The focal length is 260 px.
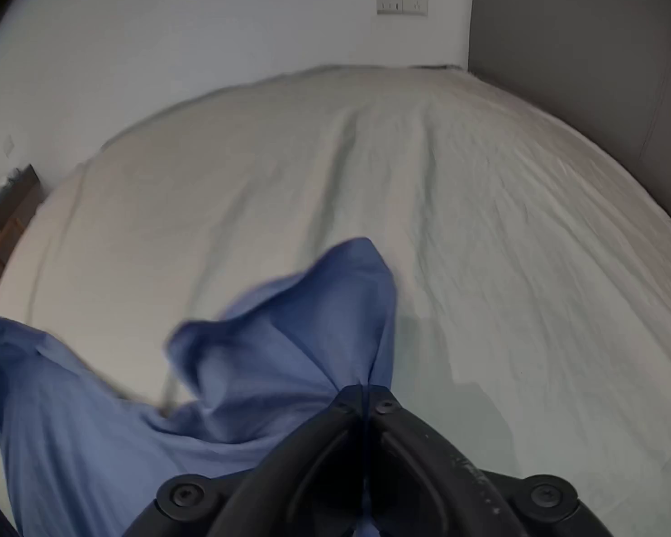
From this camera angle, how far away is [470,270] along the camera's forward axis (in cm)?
16.5

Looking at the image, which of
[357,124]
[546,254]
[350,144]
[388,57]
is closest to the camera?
[546,254]

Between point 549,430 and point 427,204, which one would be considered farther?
point 427,204

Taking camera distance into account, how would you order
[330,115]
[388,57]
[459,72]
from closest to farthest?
[330,115], [459,72], [388,57]

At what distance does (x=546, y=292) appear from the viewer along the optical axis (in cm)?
14.3

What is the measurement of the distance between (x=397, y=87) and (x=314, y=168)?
40.9cm

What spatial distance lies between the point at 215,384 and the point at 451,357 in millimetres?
136

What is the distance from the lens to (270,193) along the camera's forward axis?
9.85 inches

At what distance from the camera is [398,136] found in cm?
30.2

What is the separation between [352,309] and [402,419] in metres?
0.075

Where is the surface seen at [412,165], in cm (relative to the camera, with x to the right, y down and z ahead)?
(8.0, -11.2, 25.3)

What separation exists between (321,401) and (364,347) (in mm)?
36

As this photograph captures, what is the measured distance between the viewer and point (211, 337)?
0.469ft

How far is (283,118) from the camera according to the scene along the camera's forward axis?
15.56 inches

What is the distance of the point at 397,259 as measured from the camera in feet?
0.585

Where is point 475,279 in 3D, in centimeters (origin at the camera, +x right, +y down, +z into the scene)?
(9.6, 0.7, 16.0)

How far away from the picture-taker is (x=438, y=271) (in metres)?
0.168

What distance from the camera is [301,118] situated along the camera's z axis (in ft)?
1.260

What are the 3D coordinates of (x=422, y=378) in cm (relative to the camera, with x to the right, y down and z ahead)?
(4.7, 6.1, 12.7)

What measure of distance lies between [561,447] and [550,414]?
0.91 inches

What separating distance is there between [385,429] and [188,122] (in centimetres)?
74.5

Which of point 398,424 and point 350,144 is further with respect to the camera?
point 350,144
